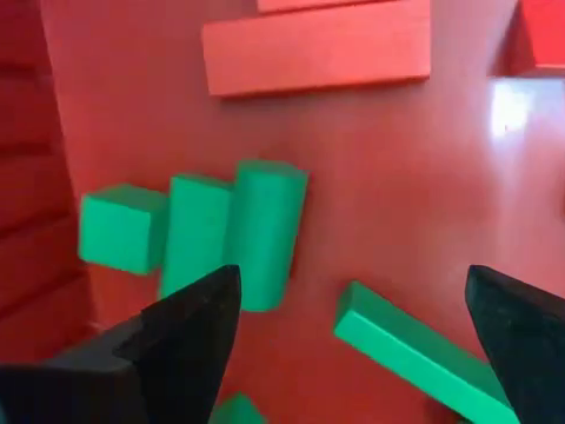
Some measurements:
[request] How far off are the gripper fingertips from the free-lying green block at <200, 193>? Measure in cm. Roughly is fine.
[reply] Approximately 7 cm.
